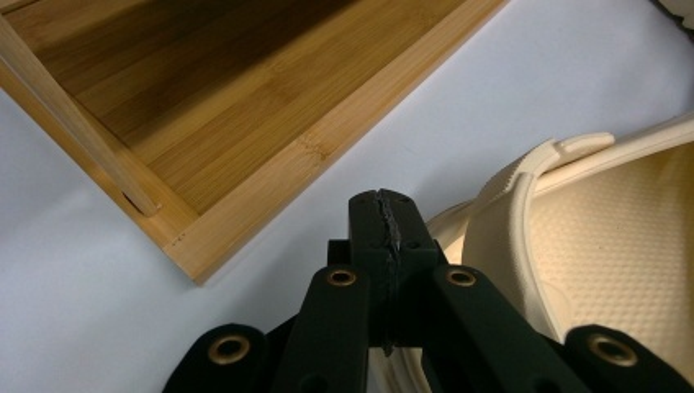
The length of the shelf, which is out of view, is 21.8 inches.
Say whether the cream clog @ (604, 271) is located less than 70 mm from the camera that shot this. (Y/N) N
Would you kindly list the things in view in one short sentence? There is a wooden tray, a cream clog-like shoe and a black gripper on a pale surface.
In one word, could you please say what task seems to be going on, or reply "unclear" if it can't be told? Unclear
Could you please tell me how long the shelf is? 21.8 inches
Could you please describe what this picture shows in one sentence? A black gripper with its jaws together is seen from above a pale surface, with a bamboo-coloured wooden tray at the upper left and a cream clog-like shoe with a textured insole at the right.
